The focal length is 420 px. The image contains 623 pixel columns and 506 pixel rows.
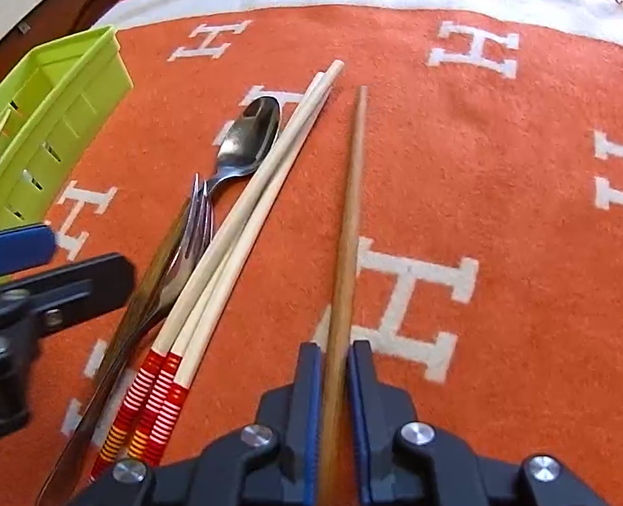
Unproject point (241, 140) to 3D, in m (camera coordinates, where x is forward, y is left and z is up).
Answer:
(0.178, 0.032, 0.050)

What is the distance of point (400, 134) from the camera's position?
17.1 centimetres

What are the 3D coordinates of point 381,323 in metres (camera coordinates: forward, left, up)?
(0.133, -0.023, -0.023)

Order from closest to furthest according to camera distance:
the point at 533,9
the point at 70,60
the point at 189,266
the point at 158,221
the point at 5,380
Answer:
the point at 5,380 < the point at 189,266 < the point at 158,221 < the point at 533,9 < the point at 70,60

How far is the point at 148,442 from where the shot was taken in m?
0.127

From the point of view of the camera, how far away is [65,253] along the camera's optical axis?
186 millimetres

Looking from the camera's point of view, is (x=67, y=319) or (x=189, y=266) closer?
(x=67, y=319)

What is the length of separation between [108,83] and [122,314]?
15.7cm

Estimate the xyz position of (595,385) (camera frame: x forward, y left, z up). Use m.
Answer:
(0.105, -0.091, -0.044)

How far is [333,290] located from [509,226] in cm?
6.9

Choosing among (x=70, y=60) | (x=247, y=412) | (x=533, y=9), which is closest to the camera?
(x=247, y=412)

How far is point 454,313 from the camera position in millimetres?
129

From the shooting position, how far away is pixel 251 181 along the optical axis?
0.168 m

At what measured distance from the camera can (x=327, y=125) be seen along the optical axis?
0.598ft

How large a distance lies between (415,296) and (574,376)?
0.202 ft

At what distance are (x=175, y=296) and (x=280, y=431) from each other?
0.081m

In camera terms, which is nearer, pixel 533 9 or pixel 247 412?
pixel 247 412

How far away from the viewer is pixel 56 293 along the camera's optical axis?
10.1cm

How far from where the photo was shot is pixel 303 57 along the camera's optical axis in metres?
0.214

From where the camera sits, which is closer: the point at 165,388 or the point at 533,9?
the point at 165,388

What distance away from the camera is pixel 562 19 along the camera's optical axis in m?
0.190

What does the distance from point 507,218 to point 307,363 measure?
0.298 ft
